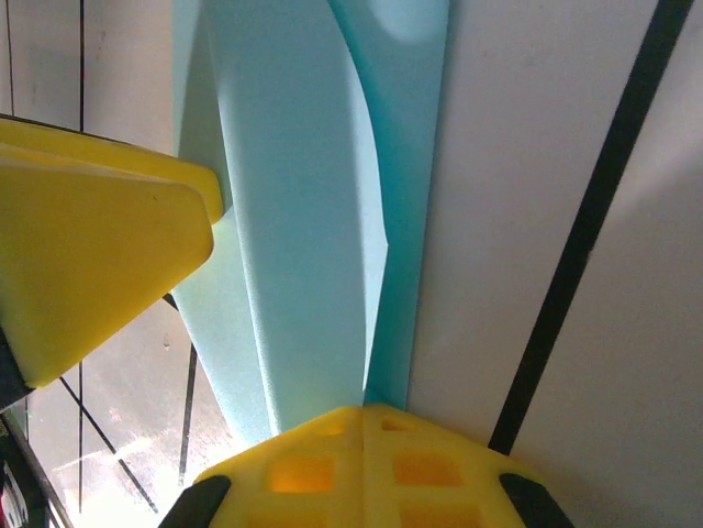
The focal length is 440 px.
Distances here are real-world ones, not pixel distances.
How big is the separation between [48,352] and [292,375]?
54 millimetres

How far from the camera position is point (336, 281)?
95 mm

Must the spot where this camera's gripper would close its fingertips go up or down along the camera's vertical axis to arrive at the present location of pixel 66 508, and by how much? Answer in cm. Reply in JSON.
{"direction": "down", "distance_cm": 11.9}

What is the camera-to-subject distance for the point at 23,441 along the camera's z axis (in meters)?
0.33

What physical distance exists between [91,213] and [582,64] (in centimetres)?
7.9

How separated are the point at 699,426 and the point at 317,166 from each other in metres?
0.08

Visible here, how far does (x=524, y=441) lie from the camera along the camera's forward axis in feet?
0.25

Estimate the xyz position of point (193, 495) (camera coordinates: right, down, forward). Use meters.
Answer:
(-0.022, 0.032, 0.060)

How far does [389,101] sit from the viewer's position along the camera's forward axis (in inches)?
3.31

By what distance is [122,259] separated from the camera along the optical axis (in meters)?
0.07

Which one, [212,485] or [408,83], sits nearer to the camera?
[212,485]

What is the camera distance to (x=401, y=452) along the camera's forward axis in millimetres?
71

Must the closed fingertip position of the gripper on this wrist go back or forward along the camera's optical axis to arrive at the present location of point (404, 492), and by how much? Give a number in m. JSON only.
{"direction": "back", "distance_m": 0.033}

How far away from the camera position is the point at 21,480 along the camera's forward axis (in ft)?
1.05

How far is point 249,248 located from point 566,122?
0.07 m

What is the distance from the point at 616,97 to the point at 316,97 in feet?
0.18

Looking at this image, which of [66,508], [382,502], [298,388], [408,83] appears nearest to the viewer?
[382,502]

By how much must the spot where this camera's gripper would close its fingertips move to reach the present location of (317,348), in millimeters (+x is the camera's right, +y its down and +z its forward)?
(-10, -16, 7)

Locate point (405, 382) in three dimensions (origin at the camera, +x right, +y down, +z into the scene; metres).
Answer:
(0.012, 0.024, 0.092)

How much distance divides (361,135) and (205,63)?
0.211ft

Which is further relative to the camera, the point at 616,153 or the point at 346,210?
the point at 346,210

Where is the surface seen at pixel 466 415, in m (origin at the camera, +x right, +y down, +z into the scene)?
(0.022, 0.028, 0.084)

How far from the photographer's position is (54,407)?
26.6 cm

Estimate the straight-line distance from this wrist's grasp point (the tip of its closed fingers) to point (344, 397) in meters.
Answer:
0.008

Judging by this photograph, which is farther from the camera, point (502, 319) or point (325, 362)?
point (325, 362)

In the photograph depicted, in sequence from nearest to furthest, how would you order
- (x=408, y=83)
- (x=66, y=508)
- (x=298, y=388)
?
(x=408, y=83)
(x=298, y=388)
(x=66, y=508)

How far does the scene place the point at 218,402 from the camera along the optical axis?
0.463 ft
